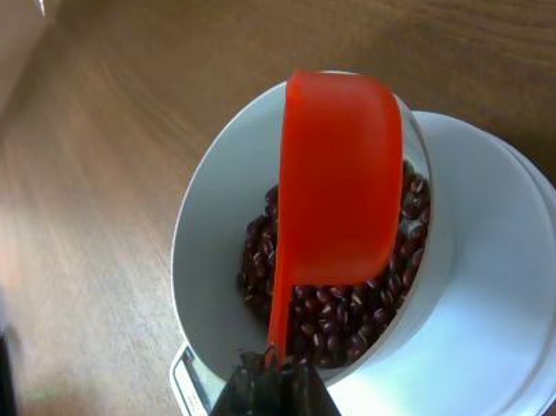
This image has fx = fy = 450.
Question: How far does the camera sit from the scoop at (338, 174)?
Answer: 10.9 cm

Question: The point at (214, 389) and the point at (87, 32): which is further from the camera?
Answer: the point at (87, 32)

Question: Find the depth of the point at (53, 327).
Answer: 44.3 cm

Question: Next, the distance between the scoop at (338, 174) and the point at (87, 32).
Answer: 65.3 cm

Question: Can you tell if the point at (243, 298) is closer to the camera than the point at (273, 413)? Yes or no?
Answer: no

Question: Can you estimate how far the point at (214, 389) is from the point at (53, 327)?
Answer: 27.0 cm

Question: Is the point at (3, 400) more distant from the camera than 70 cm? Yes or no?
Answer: no

